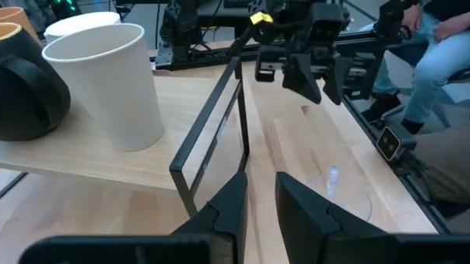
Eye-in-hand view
The planar move that aligns the end effector with the black frame rail at (187,191) is 54 millimetres left and 59 millimetres down.
The black frame rail at (187,191) lies ahead of the gripper tips, along the gripper axis, by 91 millimetres.
The fingertips will meet the handle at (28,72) after a gripper-frame move of 202 millimetres left, 38 millimetres up and 136 millimetres forward.
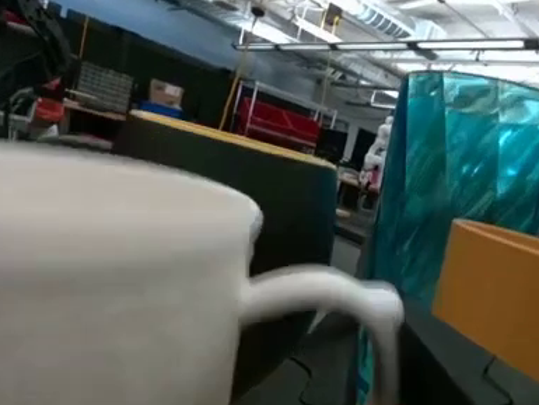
The planar move that aligns the end effector with the handle is 17 millimetres left and 14 millimetres up.
The fingertips will meet the cup at (70,299) after a gripper-frame move of 51 millimetres left, 22 millimetres up and 34 millimetres back.
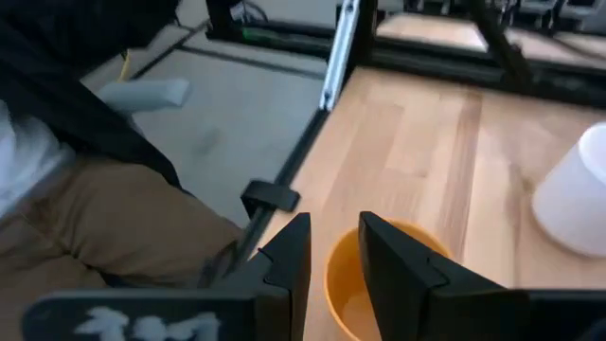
The planar move that aligns the end effector with the orange cup is 31 millimetres right and 147 millimetres down.
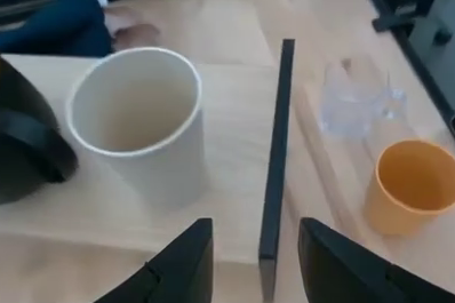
The planar move that aligns the end effector with the white mug at (135,112) is 73 millimetres left and 6 millimetres up.
